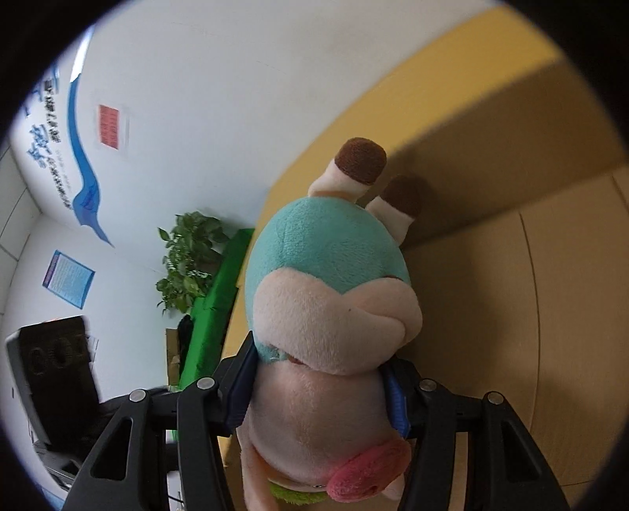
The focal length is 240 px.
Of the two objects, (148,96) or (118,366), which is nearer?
(148,96)

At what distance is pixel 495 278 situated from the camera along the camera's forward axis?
106 mm

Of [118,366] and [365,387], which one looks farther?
[118,366]

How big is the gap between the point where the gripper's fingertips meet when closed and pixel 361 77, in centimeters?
57.3

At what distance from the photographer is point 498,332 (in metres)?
0.094

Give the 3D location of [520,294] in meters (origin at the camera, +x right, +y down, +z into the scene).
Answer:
(0.106, 0.013, 0.090)

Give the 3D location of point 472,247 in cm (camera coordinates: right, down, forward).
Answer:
(9.7, -1.4, 12.5)

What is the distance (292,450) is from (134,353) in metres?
2.159

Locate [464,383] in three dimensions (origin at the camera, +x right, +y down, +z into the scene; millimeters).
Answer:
(79, 60, 99)

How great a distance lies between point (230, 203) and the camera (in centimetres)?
91.6

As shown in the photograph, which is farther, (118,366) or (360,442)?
(118,366)

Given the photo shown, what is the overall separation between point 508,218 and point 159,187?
45.16 inches

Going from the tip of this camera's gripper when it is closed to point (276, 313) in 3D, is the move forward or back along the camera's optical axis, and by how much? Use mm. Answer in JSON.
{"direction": "back", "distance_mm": 41}

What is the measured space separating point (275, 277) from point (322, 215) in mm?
33

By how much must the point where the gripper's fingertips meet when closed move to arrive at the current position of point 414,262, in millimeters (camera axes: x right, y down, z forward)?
(70, -42, 35)

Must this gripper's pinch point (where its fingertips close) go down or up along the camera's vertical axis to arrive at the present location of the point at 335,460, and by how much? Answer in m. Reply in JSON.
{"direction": "down", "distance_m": 0.038}

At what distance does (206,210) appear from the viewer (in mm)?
976

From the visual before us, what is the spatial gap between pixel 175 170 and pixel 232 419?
960 mm

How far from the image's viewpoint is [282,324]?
87mm

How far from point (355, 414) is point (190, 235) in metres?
0.990

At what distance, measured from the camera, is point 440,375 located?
113 mm

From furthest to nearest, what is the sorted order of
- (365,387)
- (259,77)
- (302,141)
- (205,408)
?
(302,141)
(259,77)
(365,387)
(205,408)

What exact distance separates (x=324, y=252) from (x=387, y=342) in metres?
0.044

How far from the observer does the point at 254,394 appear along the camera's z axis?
0.094 m

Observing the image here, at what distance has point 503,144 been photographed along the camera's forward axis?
0.235ft

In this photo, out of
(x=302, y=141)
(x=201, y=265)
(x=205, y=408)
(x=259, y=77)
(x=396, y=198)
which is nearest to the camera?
(x=205, y=408)

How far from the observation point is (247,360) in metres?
0.097
